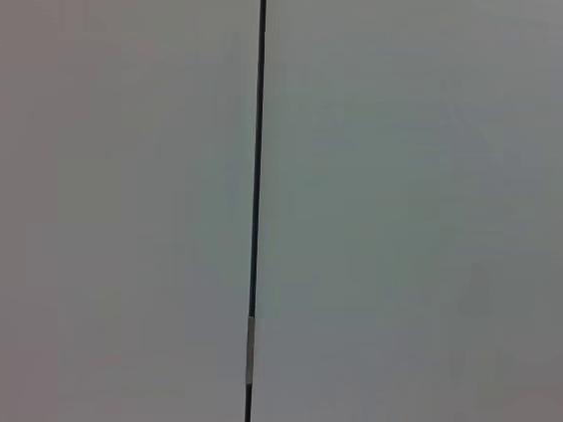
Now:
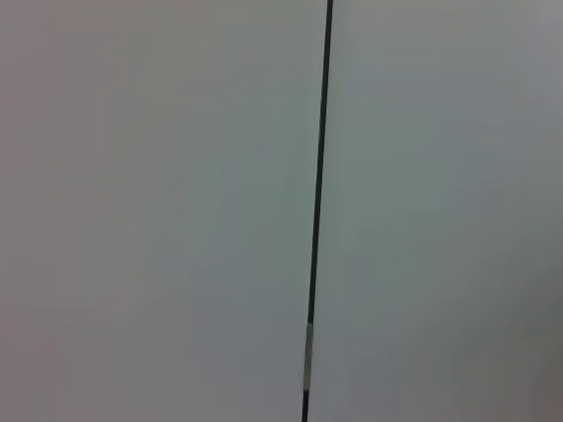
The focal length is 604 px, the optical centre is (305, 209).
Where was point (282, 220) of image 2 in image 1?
[221, 211]
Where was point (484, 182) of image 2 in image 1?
[424, 168]
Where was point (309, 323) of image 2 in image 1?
[251, 316]
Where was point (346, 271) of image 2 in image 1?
[288, 261]
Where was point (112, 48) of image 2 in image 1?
[36, 35]
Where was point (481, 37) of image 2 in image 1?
[419, 21]
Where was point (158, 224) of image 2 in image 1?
[90, 219]
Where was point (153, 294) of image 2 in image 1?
[87, 291]
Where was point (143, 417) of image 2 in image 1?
[81, 419]
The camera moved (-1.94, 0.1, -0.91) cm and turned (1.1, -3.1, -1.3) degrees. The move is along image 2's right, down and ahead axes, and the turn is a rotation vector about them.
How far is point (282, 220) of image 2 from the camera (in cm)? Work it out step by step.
Match in image 1: (221, 211)
Lens distortion: small
With the camera's turn undone = (221, 211) rotated by (-1.1, 3.1, 1.3) degrees = (254, 221)
Disparity in x = 254 - 282 = -28 px
Pixels from centre = 254 - 305 = -51 px
Depth = (focal length * move right - pixels from centre * move ahead) / disparity = (604 * (-1.94) - (-51) * (-0.91)) / (-28) = (-1171.76 - 46.41) / (-28) = -1218.17 / (-28) = 43.5 cm
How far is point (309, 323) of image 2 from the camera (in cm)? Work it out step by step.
Match in image 1: (251, 316)
Lens distortion: small
With the camera's turn undone = (251, 316) rotated by (-1.1, 3.1, 1.3) degrees = (281, 327)
Disparity in x = 281 - 309 = -28 px
Pixels from centre = 281 - 305 = -24 px
Depth = (focal length * move right - pixels from centre * move ahead) / disparity = (604 * (-1.94) - (-24) * (-0.91)) / (-28) = (-1171.76 - 21.84) / (-28) = -1193.6 / (-28) = 42.6 cm
